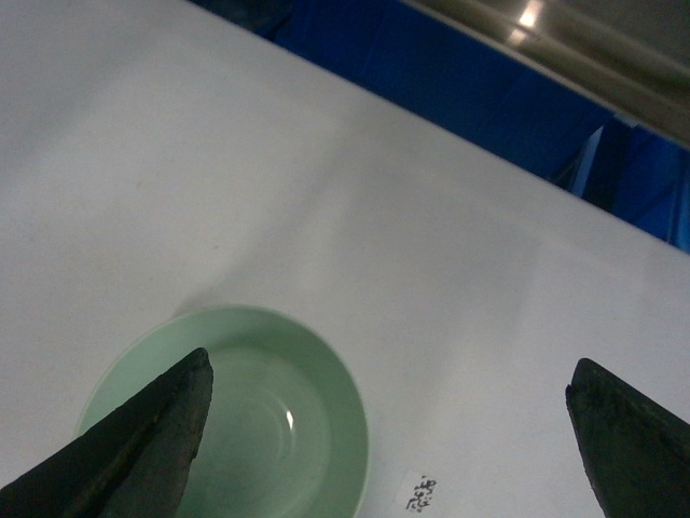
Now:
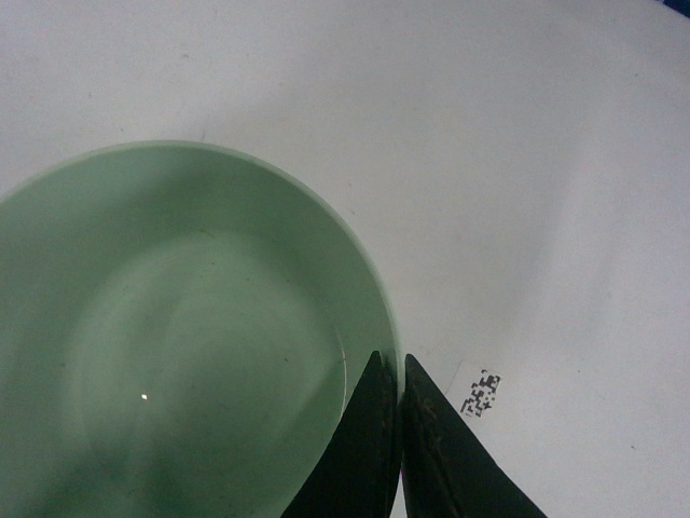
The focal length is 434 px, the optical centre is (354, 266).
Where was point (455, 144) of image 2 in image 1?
[403, 306]
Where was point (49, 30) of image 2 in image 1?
[128, 238]
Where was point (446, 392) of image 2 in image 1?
[396, 495]
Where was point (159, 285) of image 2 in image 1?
hidden
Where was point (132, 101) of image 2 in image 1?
[180, 285]
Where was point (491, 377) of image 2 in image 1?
[429, 481]
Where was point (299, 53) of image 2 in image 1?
[294, 244]
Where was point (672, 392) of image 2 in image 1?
[564, 490]
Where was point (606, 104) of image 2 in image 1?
[513, 270]
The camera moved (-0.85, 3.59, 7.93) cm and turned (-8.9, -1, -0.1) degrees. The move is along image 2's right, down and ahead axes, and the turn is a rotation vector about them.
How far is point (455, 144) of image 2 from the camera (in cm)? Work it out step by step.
Match in image 1: (403, 306)
Lens distortion: small
Corrected for the turn = (403, 306) rotated by (8.9, 1, 0.1) degrees = (411, 239)
Shift in y = 239 - 144 = 95 px
Pixels from centre = 239 - 266 = -27 px
Depth = (focal length * move down - pixels from centre * move ahead) / shift = (434 * 3.59 - (-27) * 7.93) / 95 = (1558.06 - (-214.11)) / 95 = 1772.17 / 95 = 18.7 cm
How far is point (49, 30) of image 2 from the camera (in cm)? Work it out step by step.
Match in image 1: (128, 238)
Lens distortion: small
Corrected for the turn = (128, 238) rotated by (8.9, 1, 0.1) degrees = (133, 169)
Shift in y = 169 - 30 = 139 px
Pixels from centre = 169 - 266 = -97 px
Depth = (focal length * move down - pixels from centre * move ahead) / shift = (434 * 3.59 - (-97) * 7.93) / 139 = (1558.06 - (-769.21)) / 139 = 2327.27 / 139 = 16.7 cm
